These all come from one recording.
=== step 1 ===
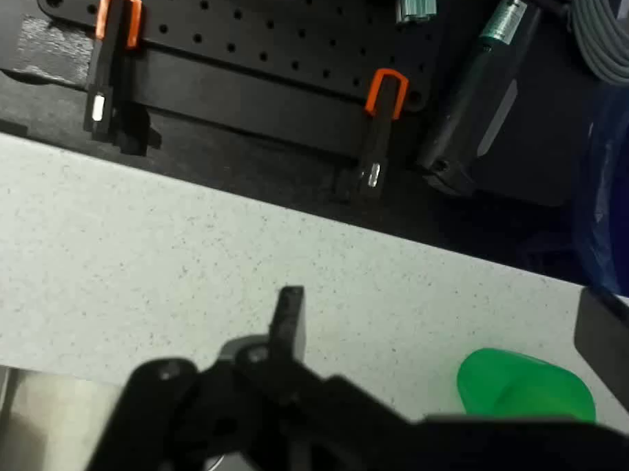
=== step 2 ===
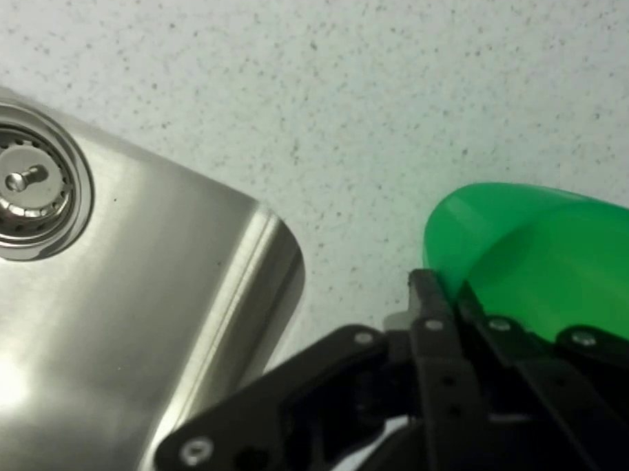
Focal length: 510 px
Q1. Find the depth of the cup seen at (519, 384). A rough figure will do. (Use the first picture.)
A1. 312 mm

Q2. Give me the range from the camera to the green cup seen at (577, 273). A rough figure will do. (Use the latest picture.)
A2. 192 mm

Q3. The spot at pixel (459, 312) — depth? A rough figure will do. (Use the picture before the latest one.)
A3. 392 mm

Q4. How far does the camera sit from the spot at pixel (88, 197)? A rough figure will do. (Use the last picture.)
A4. 388 mm

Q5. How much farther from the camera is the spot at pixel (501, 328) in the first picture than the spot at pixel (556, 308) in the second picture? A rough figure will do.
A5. 199 mm

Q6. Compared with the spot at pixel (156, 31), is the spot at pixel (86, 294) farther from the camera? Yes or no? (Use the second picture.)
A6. Yes

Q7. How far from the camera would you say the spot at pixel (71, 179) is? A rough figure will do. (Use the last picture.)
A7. 390 mm

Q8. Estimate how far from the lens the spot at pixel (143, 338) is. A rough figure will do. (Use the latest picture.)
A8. 411 mm

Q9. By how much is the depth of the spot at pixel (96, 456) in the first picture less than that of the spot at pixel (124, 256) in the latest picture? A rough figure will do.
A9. 305 mm

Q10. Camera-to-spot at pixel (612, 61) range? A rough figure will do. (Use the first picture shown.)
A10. 443 mm

